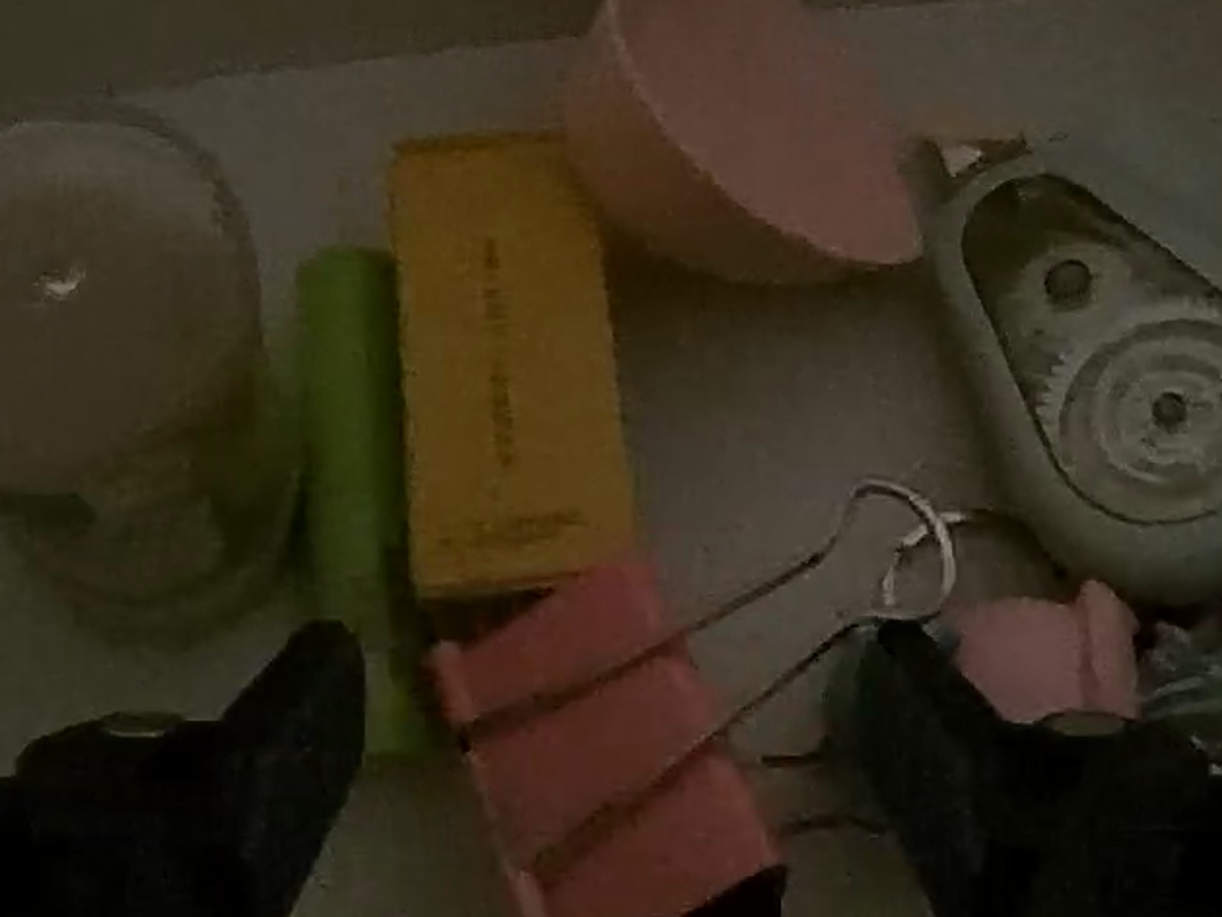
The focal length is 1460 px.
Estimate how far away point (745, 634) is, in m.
0.213
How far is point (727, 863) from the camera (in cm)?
16.1
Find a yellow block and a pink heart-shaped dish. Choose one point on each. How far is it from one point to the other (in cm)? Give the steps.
Yellow block: pixel (504, 391), depth ≈ 19.6 cm
Pink heart-shaped dish: pixel (727, 138), depth ≈ 20.9 cm
Offset across the image ≈ 4.7 cm
Depth offset = 20.9 - 19.6 = 1.3 cm
Straight-line distance = sqrt(offset across the image^2 + depth offset^2) = sqrt(4.7^2 + 1.3^2) = 4.9 cm
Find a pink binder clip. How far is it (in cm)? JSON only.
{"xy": [611, 760], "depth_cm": 17.1}
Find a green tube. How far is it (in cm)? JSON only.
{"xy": [348, 449], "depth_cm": 20.6}
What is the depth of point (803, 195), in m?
0.215
